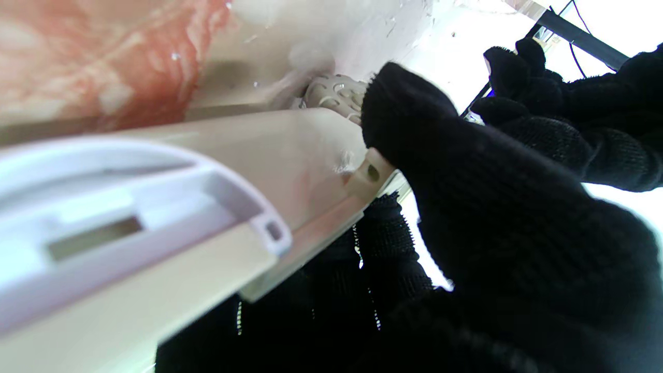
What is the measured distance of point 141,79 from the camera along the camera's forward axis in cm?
8.2

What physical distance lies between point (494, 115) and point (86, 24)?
0.154 metres

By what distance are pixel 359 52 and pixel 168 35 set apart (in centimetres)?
10.4

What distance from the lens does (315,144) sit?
10.2cm

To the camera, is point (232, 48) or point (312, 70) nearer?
point (232, 48)

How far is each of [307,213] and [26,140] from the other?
7.5 centimetres

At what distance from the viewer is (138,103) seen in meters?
0.086

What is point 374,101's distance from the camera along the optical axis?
73mm

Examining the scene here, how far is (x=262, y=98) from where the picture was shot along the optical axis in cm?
12.6

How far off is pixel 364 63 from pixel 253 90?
82 mm

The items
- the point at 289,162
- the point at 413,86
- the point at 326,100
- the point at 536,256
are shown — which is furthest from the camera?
the point at 326,100

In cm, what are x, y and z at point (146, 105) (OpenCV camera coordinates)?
(-5.9, -2.5, 8.9)

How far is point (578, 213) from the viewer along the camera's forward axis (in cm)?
4.7

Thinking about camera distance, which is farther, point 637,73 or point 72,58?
point 637,73

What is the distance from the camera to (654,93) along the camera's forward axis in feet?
0.447

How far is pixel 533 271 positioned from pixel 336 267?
0.061 meters

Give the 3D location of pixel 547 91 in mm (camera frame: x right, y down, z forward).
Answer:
(114, -50, 150)

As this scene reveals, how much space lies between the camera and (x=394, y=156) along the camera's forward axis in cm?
7.0

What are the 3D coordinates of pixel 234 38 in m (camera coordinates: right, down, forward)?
(-0.033, -0.050, 0.095)

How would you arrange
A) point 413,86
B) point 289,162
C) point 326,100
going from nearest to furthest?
point 413,86
point 289,162
point 326,100

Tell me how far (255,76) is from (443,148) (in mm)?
84

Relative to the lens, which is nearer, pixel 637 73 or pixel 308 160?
pixel 308 160

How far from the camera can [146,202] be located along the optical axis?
2.20 inches
